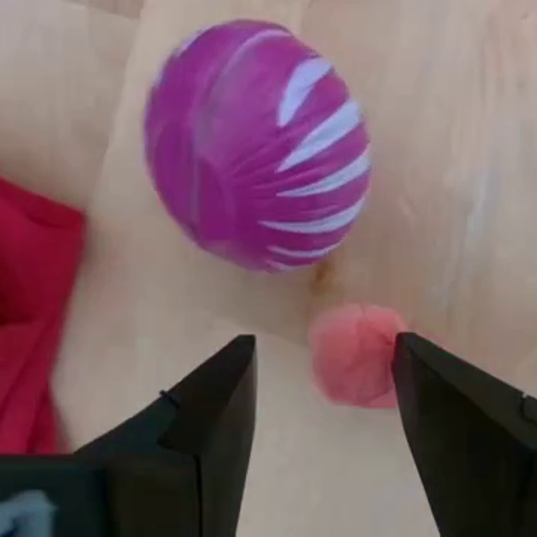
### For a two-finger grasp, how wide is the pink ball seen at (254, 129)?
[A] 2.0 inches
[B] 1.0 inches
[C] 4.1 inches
A

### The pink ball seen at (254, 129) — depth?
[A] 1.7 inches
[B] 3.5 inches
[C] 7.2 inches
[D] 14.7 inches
B

